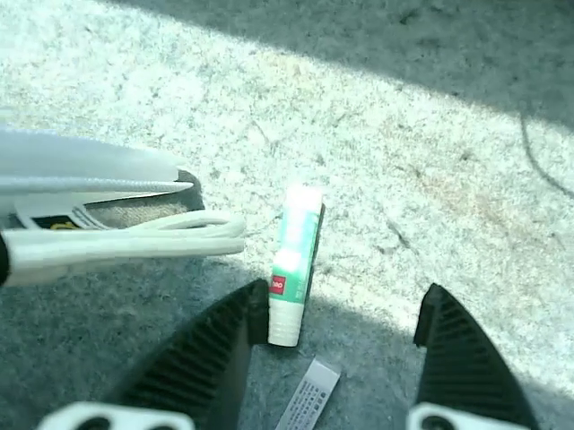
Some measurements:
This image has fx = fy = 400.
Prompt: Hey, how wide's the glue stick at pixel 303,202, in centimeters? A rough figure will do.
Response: The glue stick at pixel 303,202: about 2 centimeters.

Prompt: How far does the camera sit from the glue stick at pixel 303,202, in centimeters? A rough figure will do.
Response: Around 22 centimeters.

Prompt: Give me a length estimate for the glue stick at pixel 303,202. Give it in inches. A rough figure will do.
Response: I'd put the glue stick at pixel 303,202 at 3 inches.

